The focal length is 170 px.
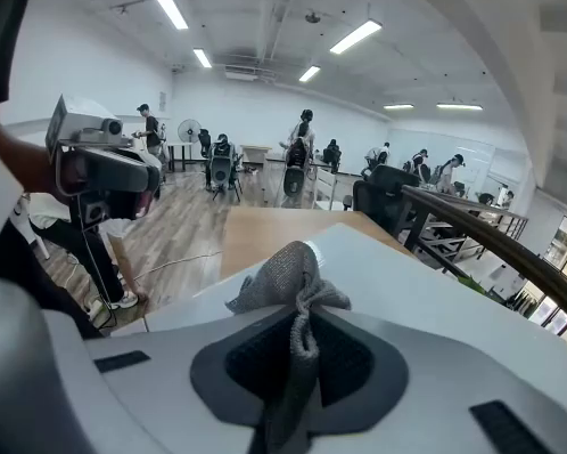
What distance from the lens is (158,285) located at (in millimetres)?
1293

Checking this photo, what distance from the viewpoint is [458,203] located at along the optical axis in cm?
92.1

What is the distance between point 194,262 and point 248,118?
483.2cm

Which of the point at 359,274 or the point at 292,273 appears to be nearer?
the point at 292,273

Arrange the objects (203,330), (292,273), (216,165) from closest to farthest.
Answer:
1. (203,330)
2. (292,273)
3. (216,165)

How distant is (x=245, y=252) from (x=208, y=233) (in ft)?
5.378

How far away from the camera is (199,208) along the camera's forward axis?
102.52 inches

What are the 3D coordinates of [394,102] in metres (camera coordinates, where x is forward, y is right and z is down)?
(4.311, 3.660, -4.305)

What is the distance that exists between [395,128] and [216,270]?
6616mm

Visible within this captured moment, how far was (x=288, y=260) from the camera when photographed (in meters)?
0.119

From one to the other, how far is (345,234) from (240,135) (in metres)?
5.685

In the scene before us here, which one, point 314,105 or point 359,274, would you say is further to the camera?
point 314,105

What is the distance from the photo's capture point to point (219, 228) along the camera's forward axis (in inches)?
84.68

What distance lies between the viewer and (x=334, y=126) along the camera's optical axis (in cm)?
492.9

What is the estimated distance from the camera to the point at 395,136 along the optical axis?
471.3 cm

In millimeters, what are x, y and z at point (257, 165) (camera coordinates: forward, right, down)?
(5271, -833, -1906)

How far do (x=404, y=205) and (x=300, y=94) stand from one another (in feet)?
17.729

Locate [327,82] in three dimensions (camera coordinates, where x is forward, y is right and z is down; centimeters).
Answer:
(427.5, 122.6, -450.4)

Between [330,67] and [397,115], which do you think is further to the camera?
[397,115]

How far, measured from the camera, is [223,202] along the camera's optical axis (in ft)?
9.386

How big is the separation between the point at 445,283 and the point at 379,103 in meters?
6.802

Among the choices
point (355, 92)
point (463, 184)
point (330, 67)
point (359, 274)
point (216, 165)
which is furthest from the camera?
point (355, 92)

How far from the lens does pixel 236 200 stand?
3000 millimetres
